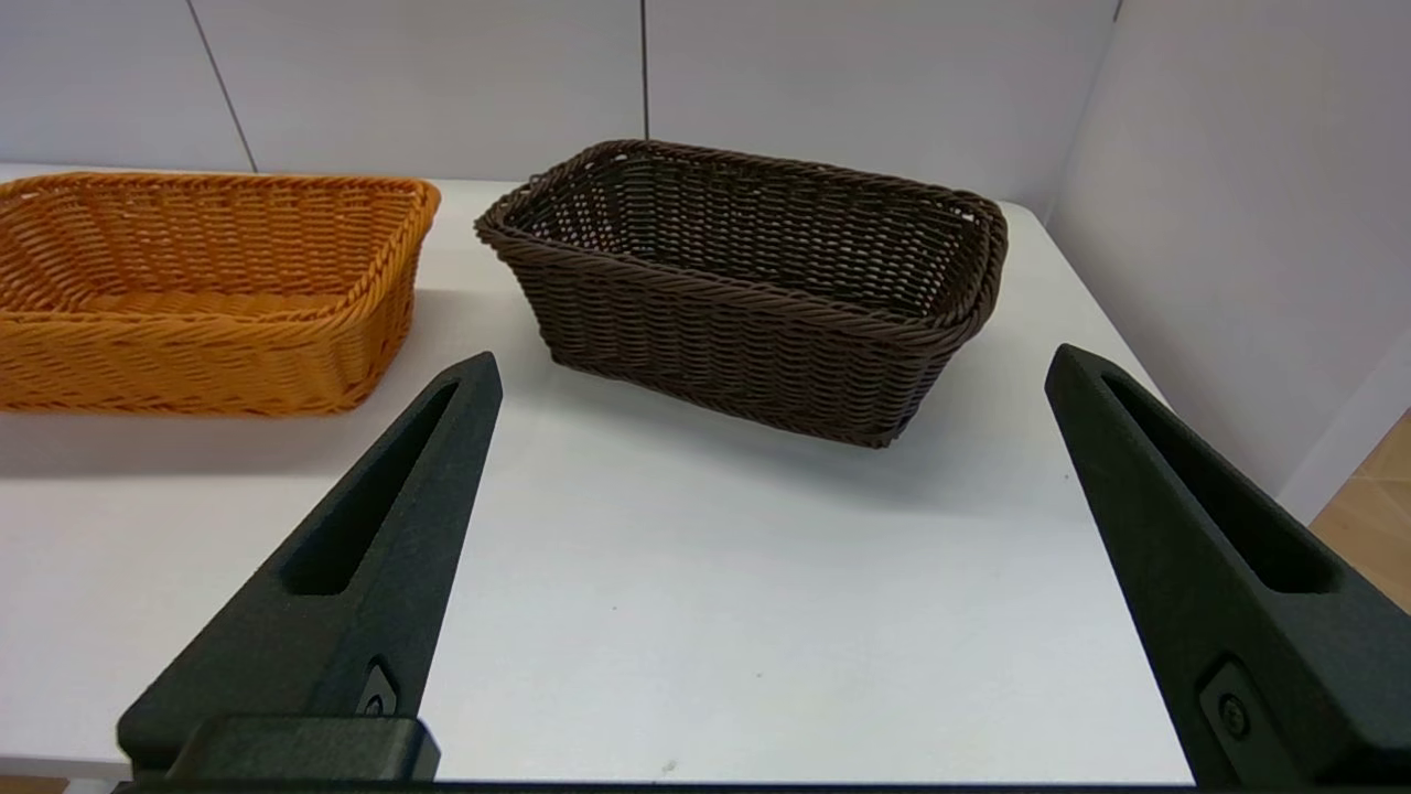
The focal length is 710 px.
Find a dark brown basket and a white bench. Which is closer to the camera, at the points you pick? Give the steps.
Dark brown basket: pixel (749, 298), depth: about 33.7 cm
White bench: pixel (685, 618), depth: about 30.3 cm
Comparison: 30.3 < 33.7
Closer to the camera: white bench
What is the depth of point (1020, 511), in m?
0.35
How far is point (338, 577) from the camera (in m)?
0.08
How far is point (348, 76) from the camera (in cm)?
65.1
